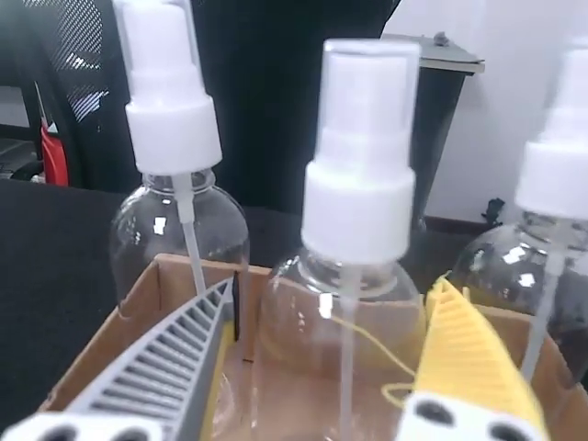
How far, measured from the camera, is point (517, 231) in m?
0.112

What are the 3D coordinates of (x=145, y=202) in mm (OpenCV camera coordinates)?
(-41, -3, 124)

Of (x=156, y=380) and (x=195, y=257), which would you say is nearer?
(x=156, y=380)

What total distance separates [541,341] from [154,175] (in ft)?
0.374

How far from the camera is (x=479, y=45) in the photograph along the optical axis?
1381 millimetres

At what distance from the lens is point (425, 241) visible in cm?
31.4

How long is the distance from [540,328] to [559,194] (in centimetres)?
3.6

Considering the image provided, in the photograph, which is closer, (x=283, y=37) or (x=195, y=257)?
(x=195, y=257)

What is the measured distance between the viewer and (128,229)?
0.410 feet

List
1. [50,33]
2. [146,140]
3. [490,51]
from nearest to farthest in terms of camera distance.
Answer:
1. [146,140]
2. [50,33]
3. [490,51]

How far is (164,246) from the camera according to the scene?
12.4cm

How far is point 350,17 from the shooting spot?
16.08 inches

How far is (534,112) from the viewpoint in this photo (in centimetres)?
139.9

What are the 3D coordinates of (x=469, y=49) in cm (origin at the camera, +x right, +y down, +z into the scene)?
(61.8, -54.6, 139.7)

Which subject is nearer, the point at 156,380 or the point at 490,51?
the point at 156,380

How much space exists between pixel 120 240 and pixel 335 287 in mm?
67

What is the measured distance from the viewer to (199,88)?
0.115 meters

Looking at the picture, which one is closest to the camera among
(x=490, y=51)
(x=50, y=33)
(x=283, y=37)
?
(x=283, y=37)

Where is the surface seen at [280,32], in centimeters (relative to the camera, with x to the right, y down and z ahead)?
(-0.3, -17.5, 40.6)

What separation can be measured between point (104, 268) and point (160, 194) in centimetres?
15.2

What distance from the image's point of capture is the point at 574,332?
0.352 ft

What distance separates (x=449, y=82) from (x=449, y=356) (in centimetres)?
130.1

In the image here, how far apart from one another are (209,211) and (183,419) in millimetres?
63
